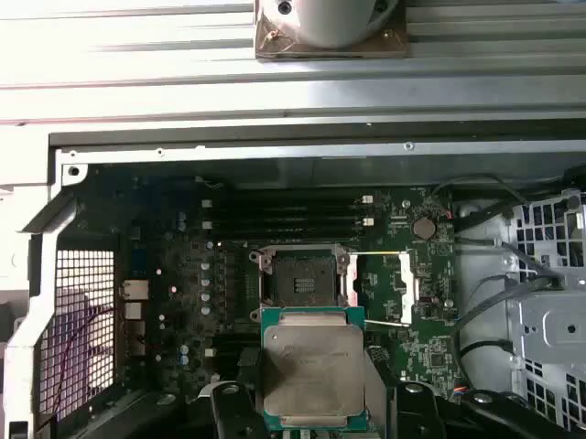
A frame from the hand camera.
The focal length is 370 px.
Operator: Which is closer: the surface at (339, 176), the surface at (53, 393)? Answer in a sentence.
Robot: Of the surface at (53, 393) and the surface at (339, 176), the one nearer the lens is the surface at (53, 393).
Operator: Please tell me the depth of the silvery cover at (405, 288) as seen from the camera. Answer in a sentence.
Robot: The z-distance from the camera to the silvery cover at (405, 288) is 34.0 cm.
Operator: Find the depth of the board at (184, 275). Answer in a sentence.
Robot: The depth at the board at (184, 275) is 34.5 cm.
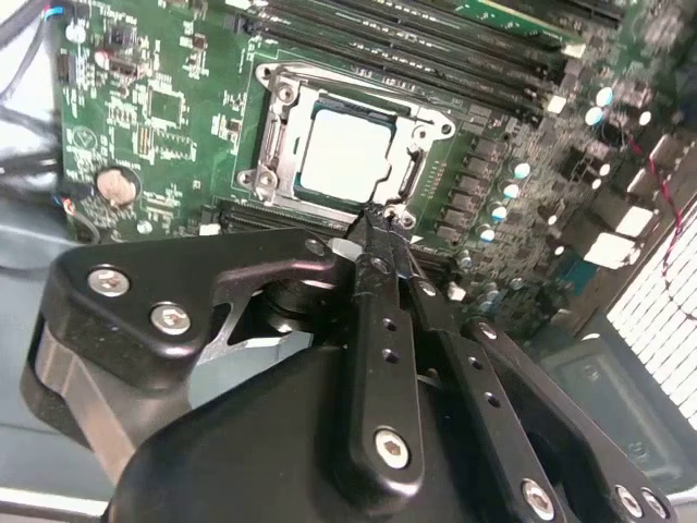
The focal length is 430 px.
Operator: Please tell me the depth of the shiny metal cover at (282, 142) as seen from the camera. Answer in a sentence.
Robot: The z-distance from the camera to the shiny metal cover at (282, 142) is 21.8 cm.
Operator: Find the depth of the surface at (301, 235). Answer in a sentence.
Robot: The depth at the surface at (301, 235) is 11.3 cm.
